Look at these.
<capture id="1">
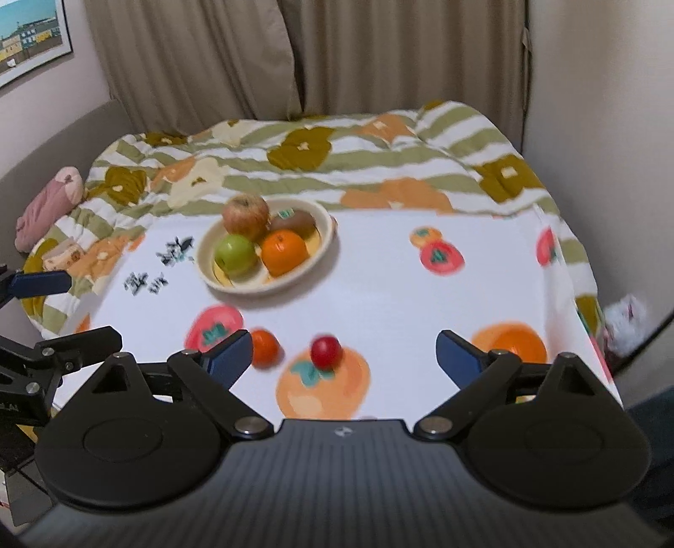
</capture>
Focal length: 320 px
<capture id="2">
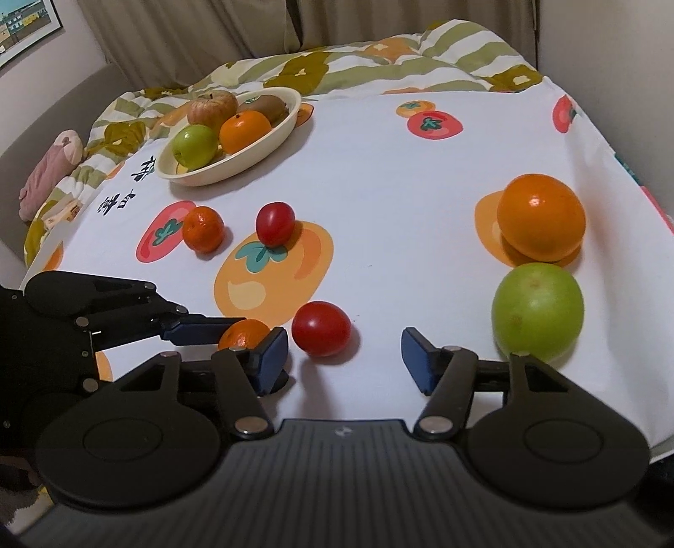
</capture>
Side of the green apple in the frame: right.
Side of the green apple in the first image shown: left.
